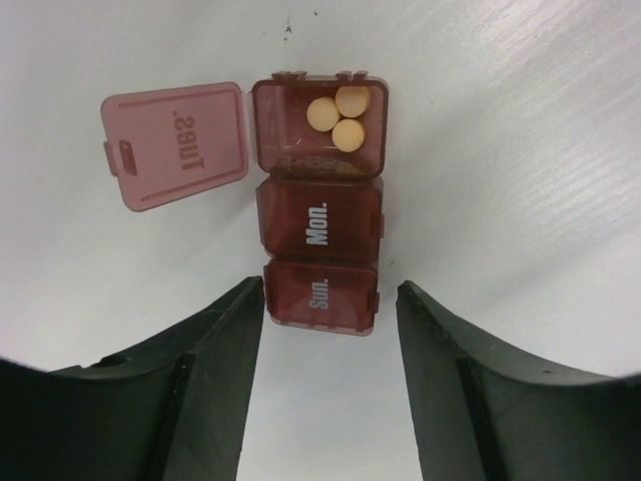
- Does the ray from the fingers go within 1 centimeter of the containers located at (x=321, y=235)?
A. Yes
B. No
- B. No
